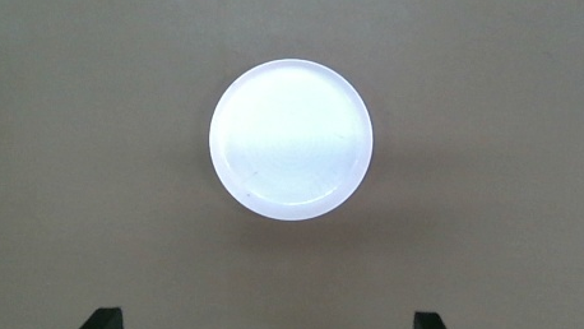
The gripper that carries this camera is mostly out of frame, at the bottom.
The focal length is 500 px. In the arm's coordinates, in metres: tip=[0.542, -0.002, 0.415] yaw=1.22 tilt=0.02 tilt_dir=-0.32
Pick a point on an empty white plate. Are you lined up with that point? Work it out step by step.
Empty white plate: pixel (290, 142)
Spot straight below the gripper: (292, 148)
Gap right in the picture ≈ -0.003 m
Gap up in the picture ≈ 0.008 m
Picture right, in the arm's axes = (cos(yaw), sin(yaw)) = (cos(1.22), sin(1.22)) = (0.344, 0.939)
Picture up, in the arm's axes = (-sin(yaw), cos(yaw)) = (-0.939, 0.344)
Move = gap right × picture right + gap up × picture up = -0.003 × (0.344, 0.939) + 0.008 × (-0.939, 0.344) = (-0.009, 0.000) m
Goal = tip + move = (0.542, -0.002) + (-0.009, 0.000) = (0.533, -0.002) m
Distance to move = √((-0.009)² + 0.000²) = 0.009 m
Lined up (within 0.02 m)? 0.009 < 0.02, so yes
